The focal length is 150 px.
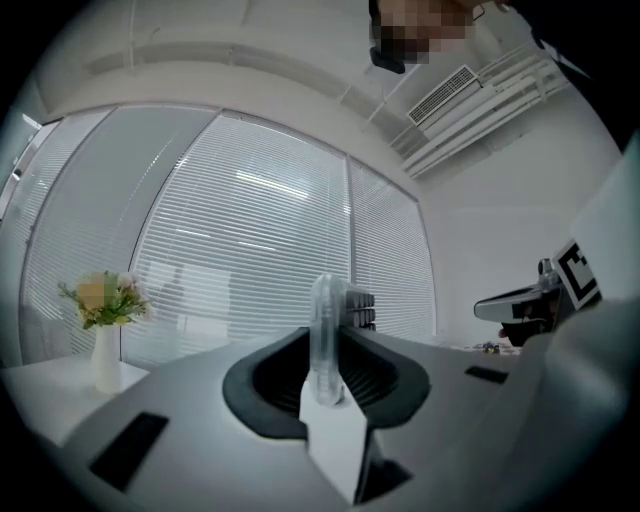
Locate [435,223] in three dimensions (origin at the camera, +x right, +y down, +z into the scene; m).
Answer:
(1.287, -0.370, 1.446)

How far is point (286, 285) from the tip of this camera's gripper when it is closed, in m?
0.531

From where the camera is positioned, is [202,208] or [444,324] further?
[444,324]

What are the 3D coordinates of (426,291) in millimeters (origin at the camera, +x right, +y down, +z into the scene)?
(908, 305, 1134)

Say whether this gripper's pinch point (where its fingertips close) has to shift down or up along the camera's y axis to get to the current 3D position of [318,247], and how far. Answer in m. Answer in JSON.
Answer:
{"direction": "up", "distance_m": 0.096}

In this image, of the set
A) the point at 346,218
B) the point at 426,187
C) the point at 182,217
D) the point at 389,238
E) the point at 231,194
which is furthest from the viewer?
the point at 426,187

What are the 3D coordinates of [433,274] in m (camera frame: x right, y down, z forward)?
(1.072, 0.175, 1.245)

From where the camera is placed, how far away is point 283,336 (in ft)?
0.270

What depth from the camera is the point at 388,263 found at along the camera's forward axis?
3.133 feet

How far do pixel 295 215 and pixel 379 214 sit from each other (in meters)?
0.644

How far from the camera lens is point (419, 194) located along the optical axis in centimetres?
150.6

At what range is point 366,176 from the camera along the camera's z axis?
1085 mm

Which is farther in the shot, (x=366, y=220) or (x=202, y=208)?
(x=366, y=220)

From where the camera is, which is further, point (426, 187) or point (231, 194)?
point (426, 187)

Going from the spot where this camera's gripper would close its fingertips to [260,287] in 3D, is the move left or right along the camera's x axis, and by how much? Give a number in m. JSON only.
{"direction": "left", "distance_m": 0.247}

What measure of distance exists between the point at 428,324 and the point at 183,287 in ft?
5.300

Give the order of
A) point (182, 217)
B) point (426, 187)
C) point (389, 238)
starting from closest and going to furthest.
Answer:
point (182, 217)
point (389, 238)
point (426, 187)

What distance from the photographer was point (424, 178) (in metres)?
1.591

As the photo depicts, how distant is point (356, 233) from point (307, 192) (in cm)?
36.6

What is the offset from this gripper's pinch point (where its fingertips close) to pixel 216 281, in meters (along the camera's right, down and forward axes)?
(-0.397, 0.041, 0.381)

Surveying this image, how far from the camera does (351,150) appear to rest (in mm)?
1062

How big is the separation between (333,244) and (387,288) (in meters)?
0.458

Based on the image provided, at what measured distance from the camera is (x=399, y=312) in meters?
0.903

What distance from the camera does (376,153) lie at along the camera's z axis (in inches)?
49.48

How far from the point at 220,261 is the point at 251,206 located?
0.897 ft

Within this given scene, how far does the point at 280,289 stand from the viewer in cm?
59.8

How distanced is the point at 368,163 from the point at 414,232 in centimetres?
73.3
